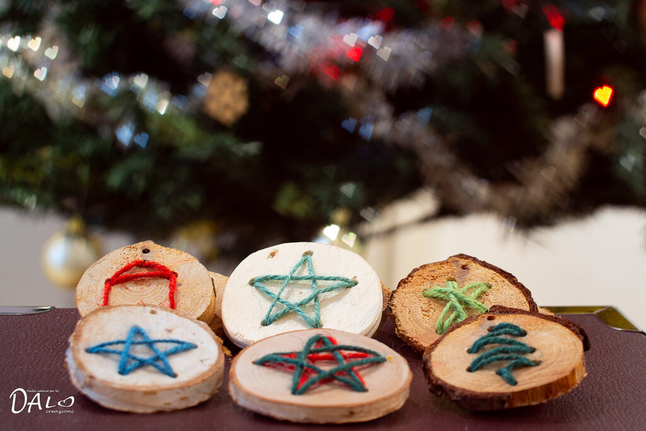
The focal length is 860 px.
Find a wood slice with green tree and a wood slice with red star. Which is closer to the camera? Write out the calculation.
Wood slice with green tree: at (451, 296), depth ≈ 37.8 cm
Wood slice with red star: at (320, 377), depth ≈ 30.7 cm
Compare the depths: 30.7 < 37.8
Answer: wood slice with red star
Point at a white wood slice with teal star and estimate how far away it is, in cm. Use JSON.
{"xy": [300, 293], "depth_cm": 37.6}
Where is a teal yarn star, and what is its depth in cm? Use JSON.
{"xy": [323, 354], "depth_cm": 32.4}
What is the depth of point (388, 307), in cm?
38.5
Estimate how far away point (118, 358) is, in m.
0.317
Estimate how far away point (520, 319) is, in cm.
34.3
